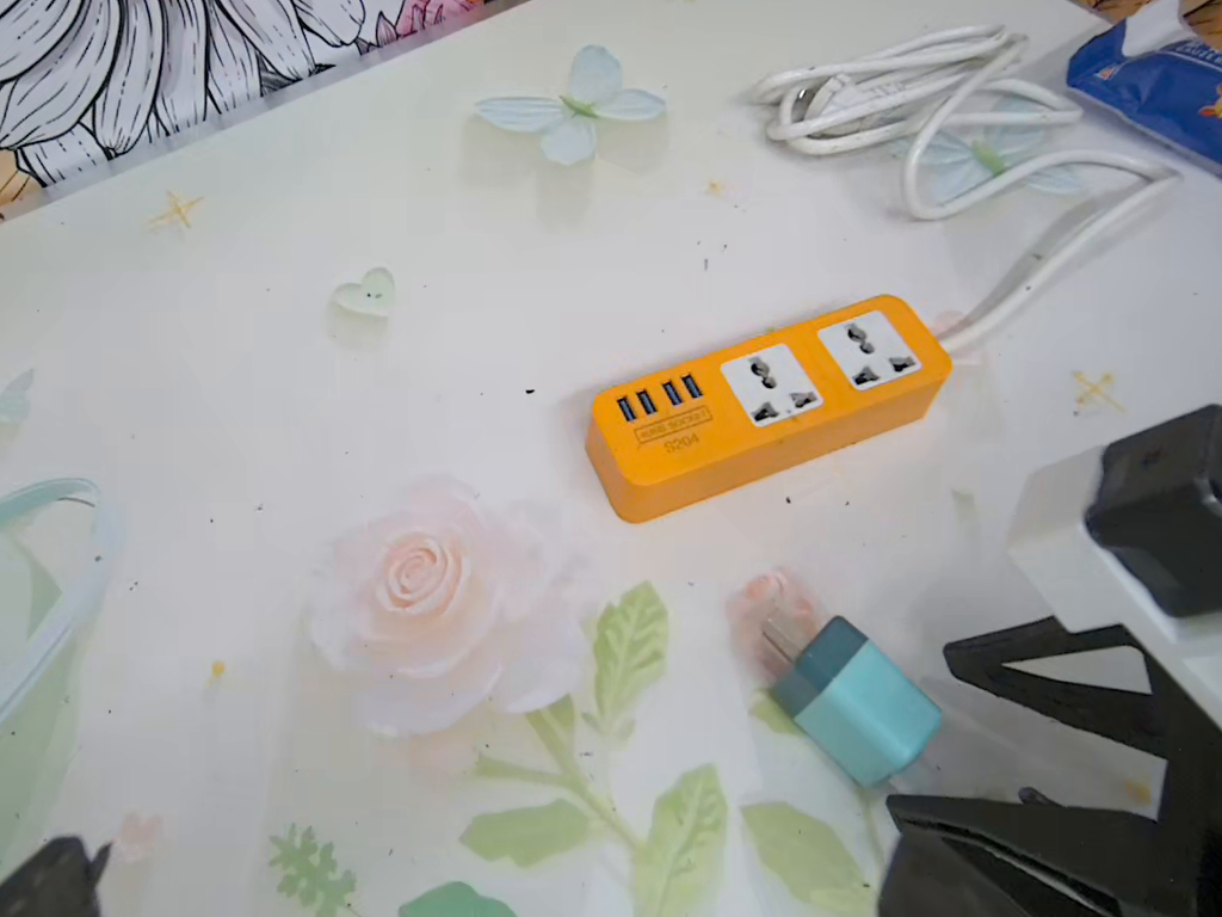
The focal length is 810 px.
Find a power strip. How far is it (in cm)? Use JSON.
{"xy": [716, 422], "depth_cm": 34.8}
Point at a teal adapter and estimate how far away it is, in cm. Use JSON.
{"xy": [844, 690], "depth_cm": 27.5}
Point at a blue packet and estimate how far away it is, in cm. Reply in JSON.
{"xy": [1202, 99], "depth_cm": 44.9}
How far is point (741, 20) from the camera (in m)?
0.56
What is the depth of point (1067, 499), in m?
0.19
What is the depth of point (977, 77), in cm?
44.6
